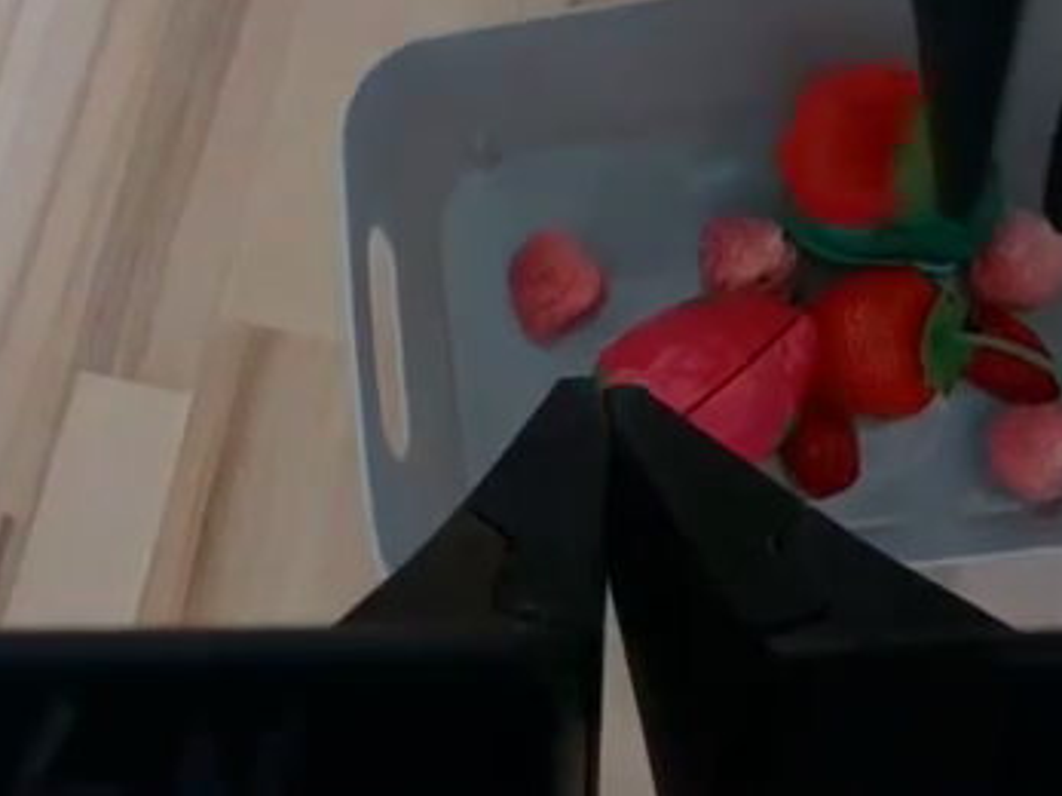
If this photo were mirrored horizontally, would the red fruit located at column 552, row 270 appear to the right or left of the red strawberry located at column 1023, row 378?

right

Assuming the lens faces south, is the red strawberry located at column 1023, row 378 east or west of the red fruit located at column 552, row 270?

west

